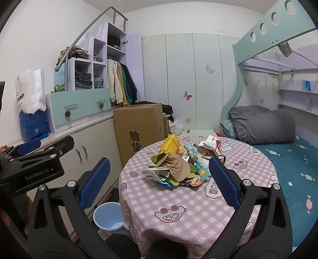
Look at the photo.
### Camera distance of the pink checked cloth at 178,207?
Roughly 0.229 metres.

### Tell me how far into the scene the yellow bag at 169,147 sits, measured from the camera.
About 0.334 metres.

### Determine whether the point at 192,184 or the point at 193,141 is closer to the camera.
The closer one is the point at 192,184.

